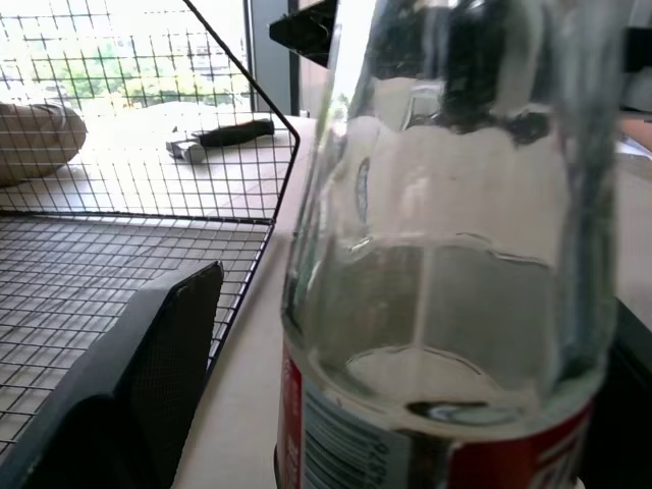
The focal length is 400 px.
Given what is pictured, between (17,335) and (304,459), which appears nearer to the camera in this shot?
(304,459)

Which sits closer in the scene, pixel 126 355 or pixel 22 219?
pixel 126 355

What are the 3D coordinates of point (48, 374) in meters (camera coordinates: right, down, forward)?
(-0.129, 0.061, 0.185)

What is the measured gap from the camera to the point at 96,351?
6.1 cm

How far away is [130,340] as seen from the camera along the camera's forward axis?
6.2cm

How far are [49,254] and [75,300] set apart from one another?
0.07 m

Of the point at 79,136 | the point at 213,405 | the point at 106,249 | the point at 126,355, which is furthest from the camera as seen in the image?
the point at 79,136

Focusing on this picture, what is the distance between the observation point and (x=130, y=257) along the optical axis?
27.8 cm

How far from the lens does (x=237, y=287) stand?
0.804 ft

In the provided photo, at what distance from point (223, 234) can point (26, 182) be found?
228mm

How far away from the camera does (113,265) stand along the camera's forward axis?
268 mm

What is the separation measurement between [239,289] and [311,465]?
0.609 ft

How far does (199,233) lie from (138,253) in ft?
0.15

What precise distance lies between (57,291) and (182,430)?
0.22 meters

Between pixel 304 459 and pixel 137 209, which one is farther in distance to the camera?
pixel 137 209

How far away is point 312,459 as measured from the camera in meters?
0.06

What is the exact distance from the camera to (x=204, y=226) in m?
0.32

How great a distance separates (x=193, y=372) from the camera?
77mm

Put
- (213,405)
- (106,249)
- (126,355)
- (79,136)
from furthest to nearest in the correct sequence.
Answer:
1. (79,136)
2. (106,249)
3. (213,405)
4. (126,355)

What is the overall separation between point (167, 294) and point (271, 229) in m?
0.24

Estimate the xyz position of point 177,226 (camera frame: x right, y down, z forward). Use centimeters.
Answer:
(-11.7, -1.4, 31.9)

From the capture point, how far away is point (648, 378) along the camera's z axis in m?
0.06

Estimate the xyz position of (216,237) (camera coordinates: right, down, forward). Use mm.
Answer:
(-82, -5, 301)
